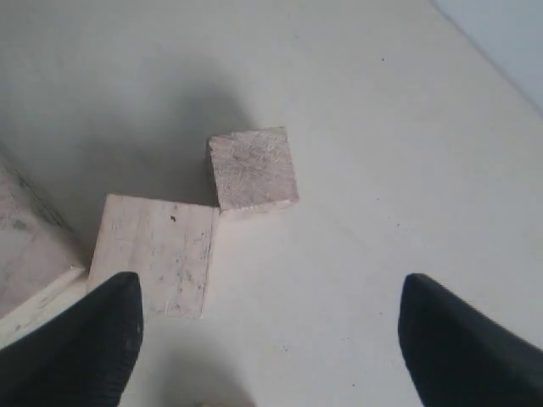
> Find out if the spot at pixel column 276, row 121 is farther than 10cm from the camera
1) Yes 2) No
1
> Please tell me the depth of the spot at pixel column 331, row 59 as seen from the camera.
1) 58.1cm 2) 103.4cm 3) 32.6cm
3
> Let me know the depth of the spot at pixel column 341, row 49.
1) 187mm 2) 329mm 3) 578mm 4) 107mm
2
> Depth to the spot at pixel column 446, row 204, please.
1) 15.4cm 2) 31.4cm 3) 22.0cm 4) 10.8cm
2
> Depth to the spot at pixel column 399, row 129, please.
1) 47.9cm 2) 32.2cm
2
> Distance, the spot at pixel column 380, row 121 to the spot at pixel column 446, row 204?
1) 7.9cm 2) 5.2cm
1
